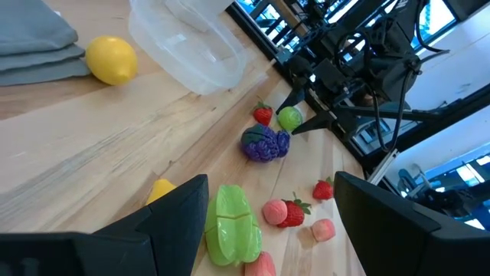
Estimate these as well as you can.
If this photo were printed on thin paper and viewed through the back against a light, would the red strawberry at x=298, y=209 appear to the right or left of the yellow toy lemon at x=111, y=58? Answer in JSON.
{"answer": "left"}

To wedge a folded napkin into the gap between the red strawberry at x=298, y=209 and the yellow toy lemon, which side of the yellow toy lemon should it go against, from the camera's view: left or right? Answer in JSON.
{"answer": "right"}

